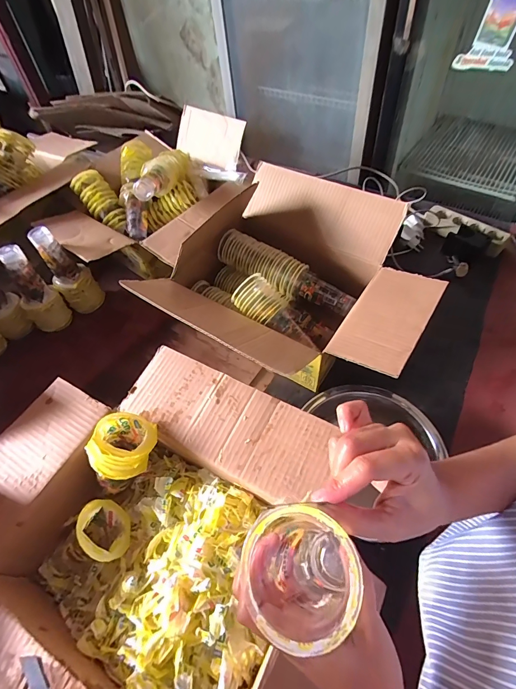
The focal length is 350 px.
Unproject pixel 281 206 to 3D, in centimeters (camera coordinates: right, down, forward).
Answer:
(5.1, -29.7, 75.4)

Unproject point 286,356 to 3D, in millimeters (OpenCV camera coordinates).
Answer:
(42, 18, 515)

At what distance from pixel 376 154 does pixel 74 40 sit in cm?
147.7

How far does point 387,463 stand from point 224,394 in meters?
0.32

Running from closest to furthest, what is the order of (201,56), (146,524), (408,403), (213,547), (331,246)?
1. (213,547)
2. (146,524)
3. (408,403)
4. (331,246)
5. (201,56)

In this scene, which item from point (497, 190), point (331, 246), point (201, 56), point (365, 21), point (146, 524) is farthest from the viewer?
point (201, 56)

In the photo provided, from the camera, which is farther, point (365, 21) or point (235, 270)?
point (365, 21)

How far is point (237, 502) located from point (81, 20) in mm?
2073

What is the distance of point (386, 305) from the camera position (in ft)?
1.96

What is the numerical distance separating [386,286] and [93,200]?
69.0cm

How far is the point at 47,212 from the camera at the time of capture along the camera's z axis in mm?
875

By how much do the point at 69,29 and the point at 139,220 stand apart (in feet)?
4.66

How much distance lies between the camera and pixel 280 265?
2.258ft

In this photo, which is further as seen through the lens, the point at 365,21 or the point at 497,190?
the point at 497,190

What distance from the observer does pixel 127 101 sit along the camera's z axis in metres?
1.08

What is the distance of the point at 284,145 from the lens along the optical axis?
4.387 ft

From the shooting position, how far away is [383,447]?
8.95 inches

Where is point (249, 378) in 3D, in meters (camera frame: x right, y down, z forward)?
(-0.017, 0.067, 0.693)

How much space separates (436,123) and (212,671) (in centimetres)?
171.1

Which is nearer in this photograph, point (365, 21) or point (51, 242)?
point (51, 242)

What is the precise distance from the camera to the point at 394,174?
1191mm

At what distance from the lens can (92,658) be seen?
0.39 metres

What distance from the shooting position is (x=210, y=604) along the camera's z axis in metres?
0.39
